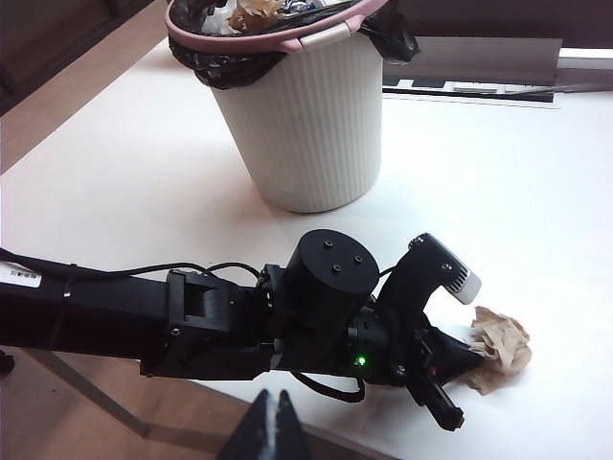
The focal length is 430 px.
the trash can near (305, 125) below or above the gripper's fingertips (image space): above
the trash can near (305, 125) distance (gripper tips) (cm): 40.3
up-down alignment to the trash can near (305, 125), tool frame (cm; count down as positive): 6.9
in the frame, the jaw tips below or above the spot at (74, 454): above
